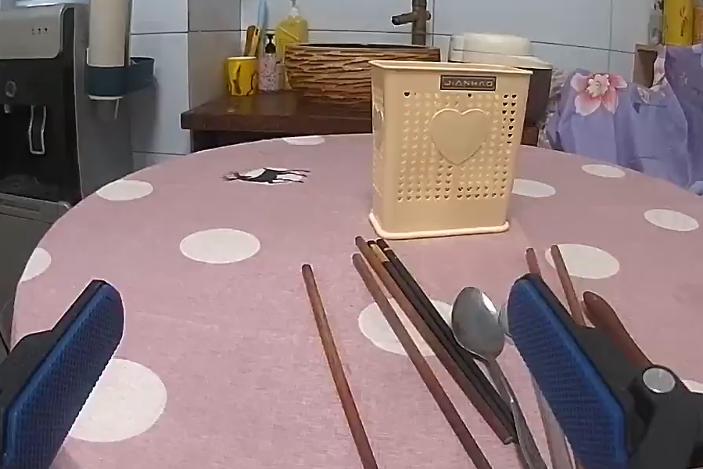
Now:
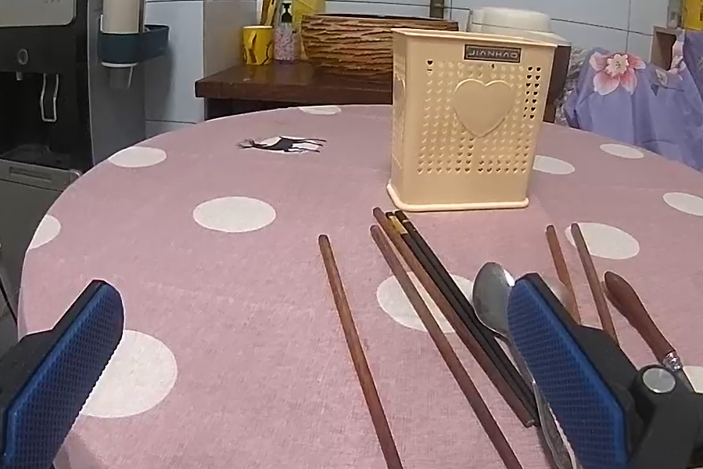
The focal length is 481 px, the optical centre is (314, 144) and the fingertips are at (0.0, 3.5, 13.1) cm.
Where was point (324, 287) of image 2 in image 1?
[307, 314]
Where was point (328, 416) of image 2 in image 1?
[312, 436]
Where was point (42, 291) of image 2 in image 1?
[34, 318]
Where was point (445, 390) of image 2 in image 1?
[425, 410]
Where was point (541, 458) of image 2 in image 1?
out of view
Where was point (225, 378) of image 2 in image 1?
[212, 402]
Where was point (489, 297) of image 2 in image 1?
[468, 321]
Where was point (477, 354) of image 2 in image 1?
[456, 375]
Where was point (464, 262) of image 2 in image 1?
[445, 287]
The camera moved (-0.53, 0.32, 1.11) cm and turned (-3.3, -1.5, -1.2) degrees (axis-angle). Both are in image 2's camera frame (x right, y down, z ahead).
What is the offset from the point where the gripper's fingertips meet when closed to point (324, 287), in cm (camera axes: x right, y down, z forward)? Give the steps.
Same point in image 1: (307, 314)
Lens distortion: small
Without the rotation = (307, 314) rotated by (3.3, 1.5, 1.2) degrees = (316, 283)
Shift in x = 316 - 324 = -8 px, too small to triangulate
Depth ≈ 30.1 cm
Right of the camera ≈ 0.6 cm
Down from the camera ≈ 9.2 cm
From the fingertips = (right, down, depth) - fingertips = (0.6, 9.2, 30.1) - (0.0, 3.5, 13.1) = (0.6, 5.7, 17.0) cm
Would closing now pinch that exact spot? no
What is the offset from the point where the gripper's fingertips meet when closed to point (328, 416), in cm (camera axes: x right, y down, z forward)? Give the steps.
Same point in image 1: (312, 436)
Lens distortion: too large to triangulate
Depth ≈ 19.6 cm
Right of the camera ≈ 0.6 cm
Down from the camera ≈ 12.5 cm
From the fingertips = (right, down, depth) - fingertips = (0.6, 12.5, 19.6) - (0.0, 3.5, 13.1) = (0.6, 9.0, 6.5) cm
Would closing now pinch that exact spot? no
